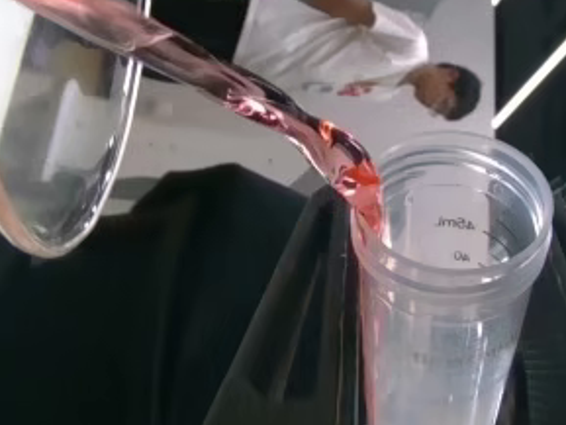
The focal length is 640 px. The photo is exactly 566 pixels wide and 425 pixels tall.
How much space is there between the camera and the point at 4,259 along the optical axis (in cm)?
90.7

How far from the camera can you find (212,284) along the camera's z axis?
81.6cm

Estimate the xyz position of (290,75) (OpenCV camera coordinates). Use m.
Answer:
(0.037, -0.474, 2.249)

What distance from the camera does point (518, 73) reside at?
4.847 metres

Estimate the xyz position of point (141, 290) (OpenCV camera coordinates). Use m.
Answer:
(-0.169, 0.097, 0.817)

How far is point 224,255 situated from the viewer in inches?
32.78

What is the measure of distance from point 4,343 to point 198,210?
28.7 centimetres

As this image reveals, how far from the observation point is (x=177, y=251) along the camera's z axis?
841mm

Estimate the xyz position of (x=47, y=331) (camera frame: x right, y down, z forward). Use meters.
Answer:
(-0.291, 0.152, 0.853)

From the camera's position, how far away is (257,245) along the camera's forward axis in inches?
33.29

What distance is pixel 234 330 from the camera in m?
0.797

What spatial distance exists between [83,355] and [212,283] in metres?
0.177

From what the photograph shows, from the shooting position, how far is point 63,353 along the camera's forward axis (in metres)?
0.824

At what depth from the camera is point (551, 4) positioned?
16.023ft
